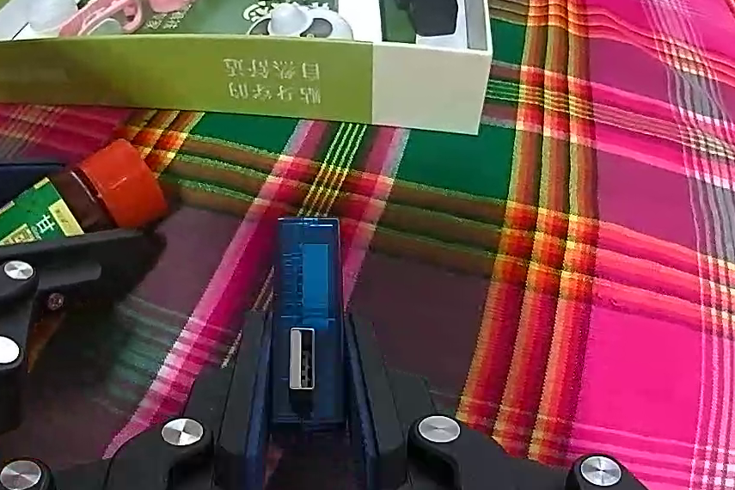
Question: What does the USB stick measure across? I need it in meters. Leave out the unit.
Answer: 0.015

